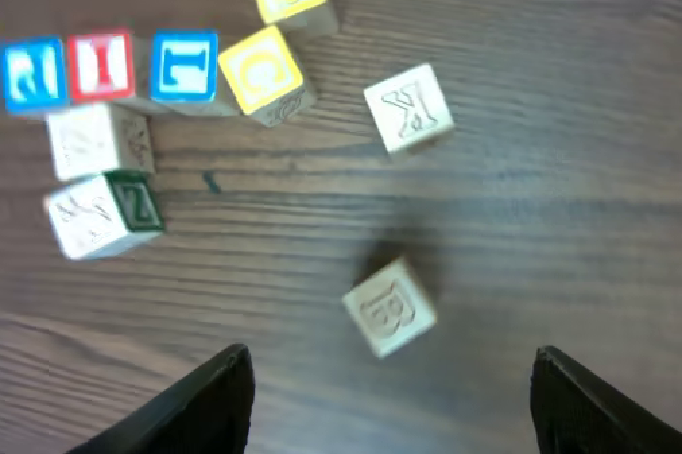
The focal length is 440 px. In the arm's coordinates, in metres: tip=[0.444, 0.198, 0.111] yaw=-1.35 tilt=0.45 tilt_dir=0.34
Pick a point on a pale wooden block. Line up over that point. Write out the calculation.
Pale wooden block: at (388, 305)
Spot straight below the gripper: (401, 297)
Offset right in the image ≈ -0.005 m
Offset up in the image ≈ -0.003 m
Image right, in the arm's axes = (cos(yaw), sin(yaw)) = (cos(-1.35), sin(-1.35)) = (0.219, -0.976)
Image up, in the arm's axes = (-sin(yaw), cos(yaw)) = (0.976, 0.219)
Move = offset right × image right + offset up × image up = -0.005 × (0.219, -0.976) + (-0.003) × (0.976, 0.219) = (-0.004, 0.004) m
Target = tip + move = (0.444, 0.198) + (-0.004, 0.004) = (0.440, 0.202) m
Distance to move = √((-0.004)² + 0.004²) = 0.006 m
Already lined up (within 0.02 m)? 0.006 < 0.02, so yes
